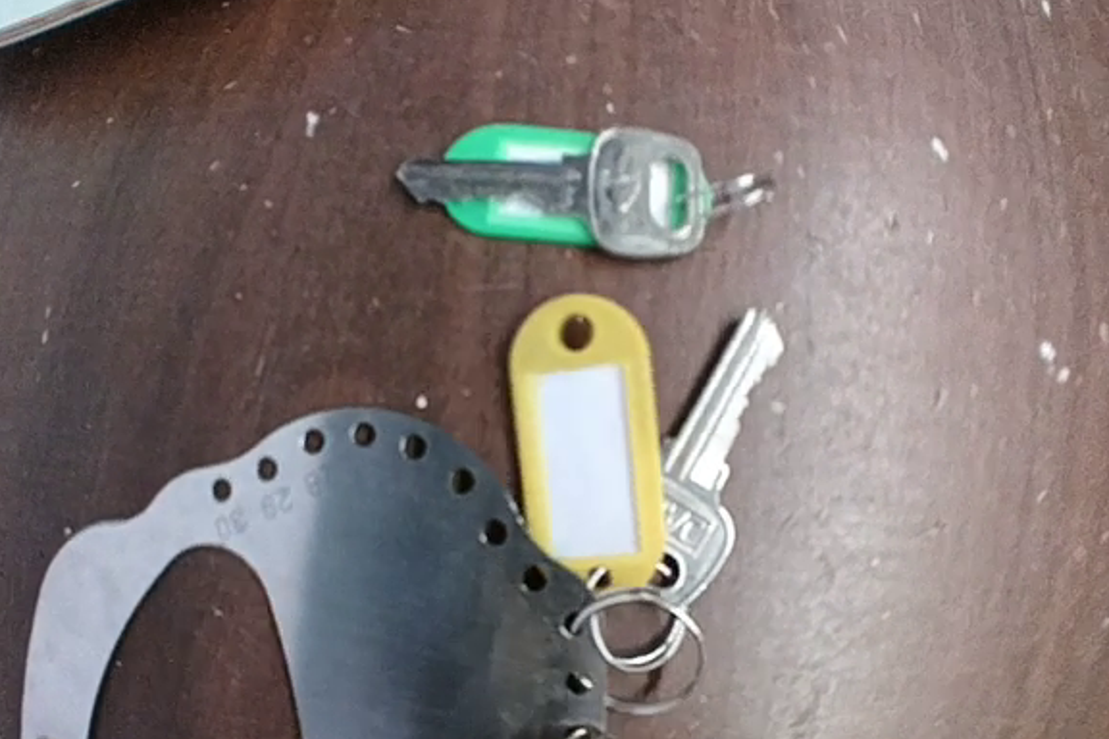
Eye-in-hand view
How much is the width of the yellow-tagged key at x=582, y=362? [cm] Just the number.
2.2
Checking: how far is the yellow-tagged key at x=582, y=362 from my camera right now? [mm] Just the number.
102
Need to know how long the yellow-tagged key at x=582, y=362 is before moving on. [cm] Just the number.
4.4
